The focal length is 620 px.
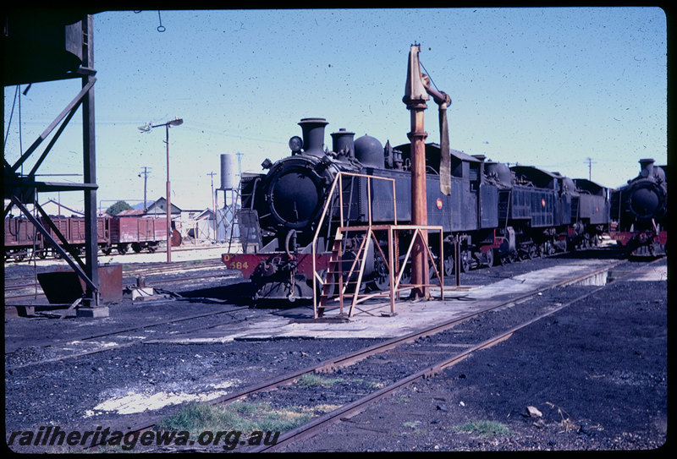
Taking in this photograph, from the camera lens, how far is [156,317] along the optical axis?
12188mm

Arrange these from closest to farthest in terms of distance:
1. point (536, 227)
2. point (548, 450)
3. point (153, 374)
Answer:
point (548, 450), point (153, 374), point (536, 227)

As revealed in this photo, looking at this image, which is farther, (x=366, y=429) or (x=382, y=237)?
(x=382, y=237)

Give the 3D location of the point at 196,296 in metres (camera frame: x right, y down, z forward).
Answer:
(-3.60, 1.70, 15.74)

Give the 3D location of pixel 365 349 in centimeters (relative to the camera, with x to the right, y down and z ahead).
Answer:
(35, 160, 825)

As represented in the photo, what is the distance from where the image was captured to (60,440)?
16.2 feet

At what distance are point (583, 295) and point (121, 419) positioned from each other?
11323 mm

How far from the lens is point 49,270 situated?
24234 millimetres

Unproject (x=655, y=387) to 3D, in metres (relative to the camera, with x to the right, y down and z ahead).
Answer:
(3.20, 1.60, 6.25)

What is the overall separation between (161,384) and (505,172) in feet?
63.3

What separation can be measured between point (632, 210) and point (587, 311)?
16.6 meters

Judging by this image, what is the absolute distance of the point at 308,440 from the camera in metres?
4.86

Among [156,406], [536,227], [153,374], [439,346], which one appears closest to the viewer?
[156,406]

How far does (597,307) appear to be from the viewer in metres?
12.0

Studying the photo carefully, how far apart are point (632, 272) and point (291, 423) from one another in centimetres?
1760

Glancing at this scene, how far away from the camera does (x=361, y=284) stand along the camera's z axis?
13.9 metres

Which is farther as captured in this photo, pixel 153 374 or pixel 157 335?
pixel 157 335

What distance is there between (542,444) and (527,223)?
21.7 metres

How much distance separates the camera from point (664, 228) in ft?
87.3

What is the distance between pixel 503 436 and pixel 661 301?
9.12 m

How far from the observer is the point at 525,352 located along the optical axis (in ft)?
26.0

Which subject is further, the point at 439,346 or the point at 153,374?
the point at 439,346

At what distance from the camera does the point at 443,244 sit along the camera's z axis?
18375mm
